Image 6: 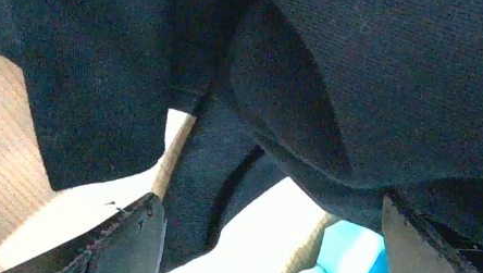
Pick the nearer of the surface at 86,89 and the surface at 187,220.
the surface at 86,89

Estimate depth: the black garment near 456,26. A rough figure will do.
0.07 meters

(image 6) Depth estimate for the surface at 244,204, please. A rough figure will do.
0.20 meters

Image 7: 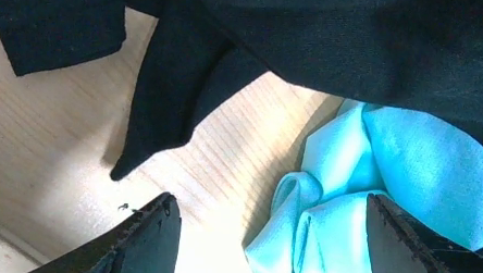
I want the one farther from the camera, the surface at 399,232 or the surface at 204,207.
the surface at 204,207

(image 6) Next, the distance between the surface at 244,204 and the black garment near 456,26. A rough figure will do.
0.13 meters

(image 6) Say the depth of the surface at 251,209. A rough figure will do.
0.21 meters

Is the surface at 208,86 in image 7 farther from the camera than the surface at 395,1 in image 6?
yep

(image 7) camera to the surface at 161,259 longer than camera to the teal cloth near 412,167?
nope

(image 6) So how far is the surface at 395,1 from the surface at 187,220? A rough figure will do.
0.12 meters

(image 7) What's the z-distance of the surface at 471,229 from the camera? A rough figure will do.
0.19 meters

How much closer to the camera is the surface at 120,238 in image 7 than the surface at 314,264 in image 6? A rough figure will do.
0.14 meters

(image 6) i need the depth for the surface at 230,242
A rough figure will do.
0.21 meters

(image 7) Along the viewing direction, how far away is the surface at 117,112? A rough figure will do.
0.19 meters

